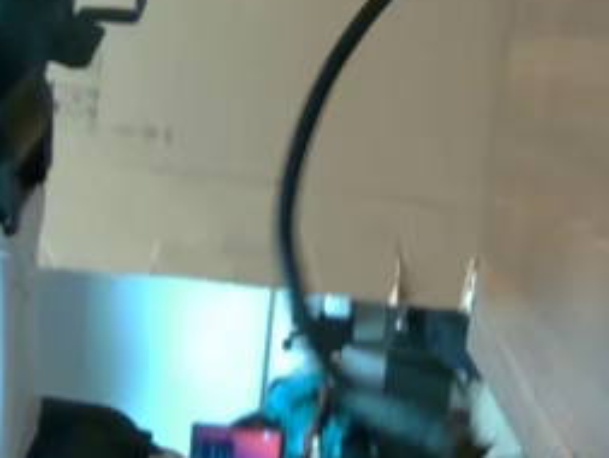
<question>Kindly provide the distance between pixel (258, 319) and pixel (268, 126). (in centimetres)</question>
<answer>279.2cm</answer>
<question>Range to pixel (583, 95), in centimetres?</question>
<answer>73.4cm</answer>
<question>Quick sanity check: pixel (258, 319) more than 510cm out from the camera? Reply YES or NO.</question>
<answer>NO</answer>
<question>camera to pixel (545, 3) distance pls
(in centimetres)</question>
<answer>86.4cm</answer>
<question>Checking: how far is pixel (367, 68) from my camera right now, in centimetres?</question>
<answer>101.9cm</answer>
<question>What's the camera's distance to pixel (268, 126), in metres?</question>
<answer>1.039m</answer>
